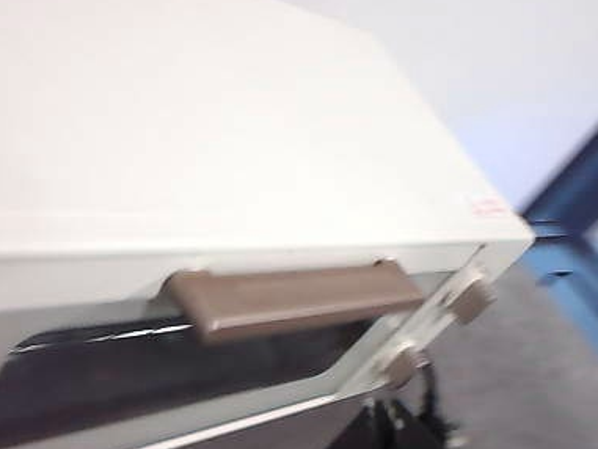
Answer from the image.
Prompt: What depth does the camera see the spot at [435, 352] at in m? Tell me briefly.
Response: About 0.684 m.

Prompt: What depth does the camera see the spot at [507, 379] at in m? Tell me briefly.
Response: About 0.717 m.

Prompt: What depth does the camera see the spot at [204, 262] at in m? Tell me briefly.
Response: About 0.273 m.

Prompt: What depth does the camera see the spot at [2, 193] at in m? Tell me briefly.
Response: About 0.230 m.

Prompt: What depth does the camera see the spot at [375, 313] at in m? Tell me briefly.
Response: About 0.329 m.

